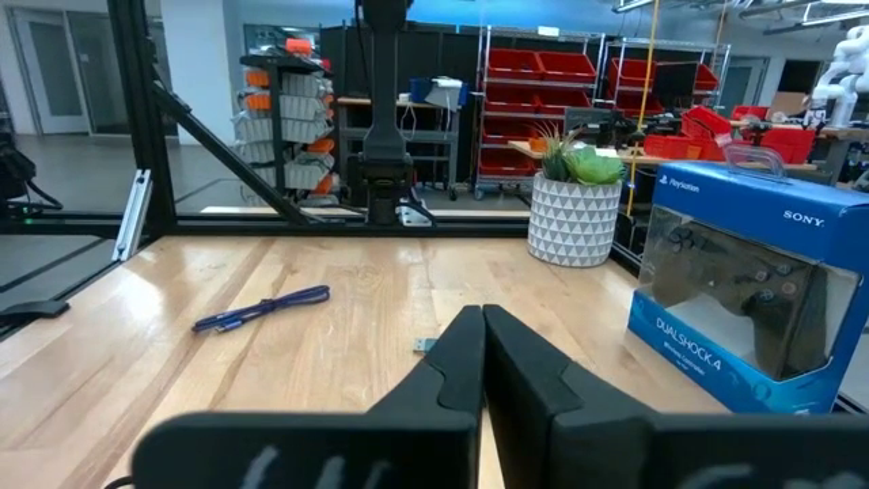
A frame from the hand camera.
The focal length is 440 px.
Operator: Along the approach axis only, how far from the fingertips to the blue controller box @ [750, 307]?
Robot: approx. 21.5 cm
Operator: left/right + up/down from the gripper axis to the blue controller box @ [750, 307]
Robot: right by 24.2 cm; down by 11.2 cm
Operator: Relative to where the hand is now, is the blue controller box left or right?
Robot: right
